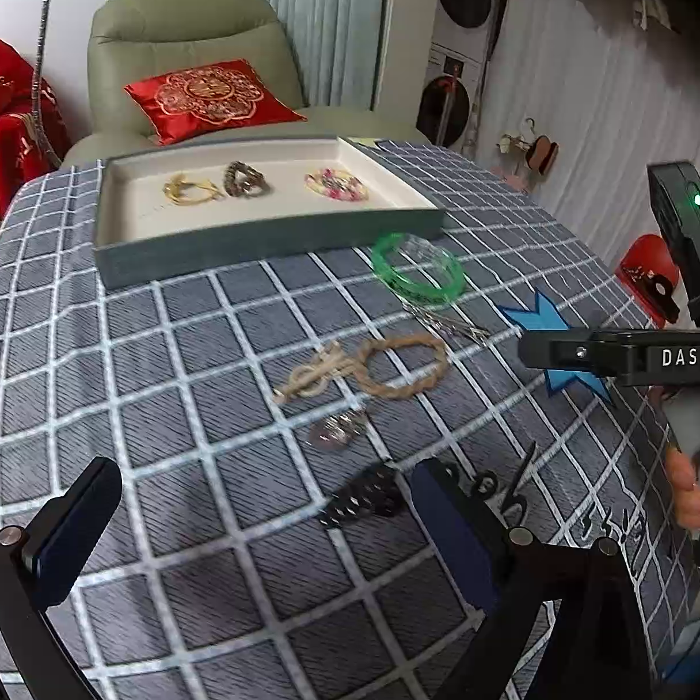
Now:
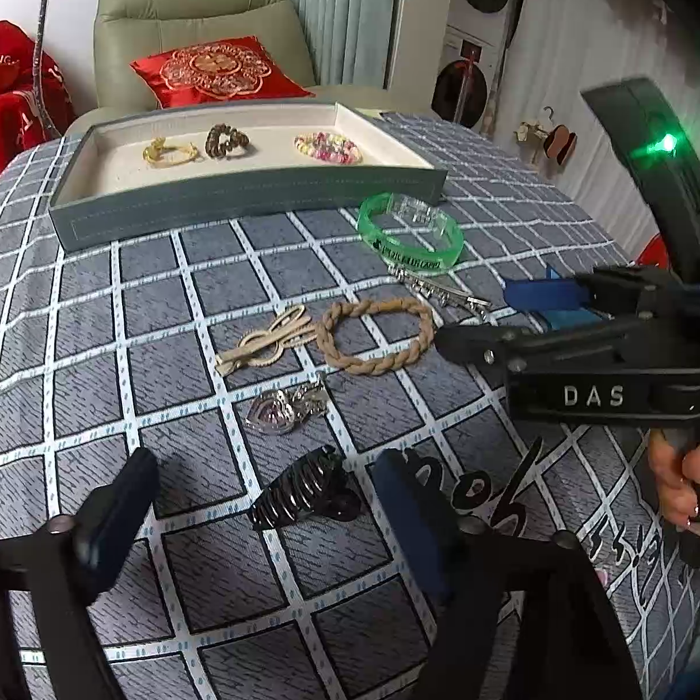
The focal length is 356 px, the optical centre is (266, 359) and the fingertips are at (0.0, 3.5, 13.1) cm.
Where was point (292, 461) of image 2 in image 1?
[346, 474]
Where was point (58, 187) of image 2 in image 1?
[89, 225]
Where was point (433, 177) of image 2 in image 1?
[434, 216]
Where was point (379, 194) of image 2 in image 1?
[389, 234]
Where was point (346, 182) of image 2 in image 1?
[359, 224]
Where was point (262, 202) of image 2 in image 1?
[286, 244]
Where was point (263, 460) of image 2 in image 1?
[322, 474]
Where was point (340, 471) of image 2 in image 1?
[386, 477]
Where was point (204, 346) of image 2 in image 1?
[258, 380]
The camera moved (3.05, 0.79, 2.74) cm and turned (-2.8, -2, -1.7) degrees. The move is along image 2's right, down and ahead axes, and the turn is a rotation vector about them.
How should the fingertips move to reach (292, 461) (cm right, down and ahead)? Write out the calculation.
Same point in image 1: (346, 474)
Lens distortion: small
Without the rotation = (346, 474) rotated by (2.8, 2, 1.7) degrees = (355, 458)
Parallax in x = 355 - 292 = 63 px
Pixels from centre = 355 - 266 = 89 px
Depth = (focal length · move right - pixels from centre · move ahead) / parallax = (356 · 3.05 - 89 · 2.74) / 63 = (1085.8 - 243.86) / 63 = 841.94 / 63 = 13.4 cm
Right of the camera ≈ 1.0 cm
Down from the camera ≈ 4.0 cm
Offset = (right, down, depth) - fingertips = (1.0, 4.0, 13.4) - (0.0, 3.5, 13.1) = (1.0, 0.5, 0.3) cm
Would the fingertips close on that exact spot? yes
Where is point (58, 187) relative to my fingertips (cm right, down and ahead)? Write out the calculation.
Same point in image 1: (89, 225)
Lens distortion: too large to triangulate
Estimated depth ≈ 19.2 cm
Right of the camera ≈ -14.2 cm
Down from the camera ≈ -11.7 cm
Offset = (right, down, depth) - fingertips = (-14.2, -11.7, 19.2) - (0.0, 3.5, 13.1) = (-14.2, -15.2, 6.1) cm
Would the fingertips close on that exact spot? no
